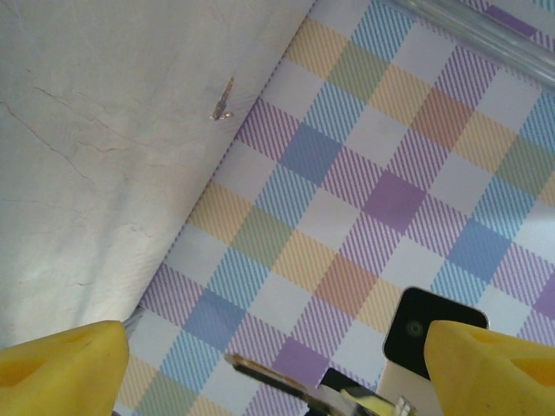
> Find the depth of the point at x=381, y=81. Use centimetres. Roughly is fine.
62 cm, roughly.
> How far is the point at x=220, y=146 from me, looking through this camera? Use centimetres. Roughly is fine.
Approximately 50 cm.
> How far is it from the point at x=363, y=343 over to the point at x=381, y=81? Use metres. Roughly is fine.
0.48 m
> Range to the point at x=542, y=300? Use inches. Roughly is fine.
The depth is 24 in.
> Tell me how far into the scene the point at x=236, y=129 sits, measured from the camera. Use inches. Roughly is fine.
Roughly 21 in.
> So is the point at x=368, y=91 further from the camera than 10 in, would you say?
Yes.
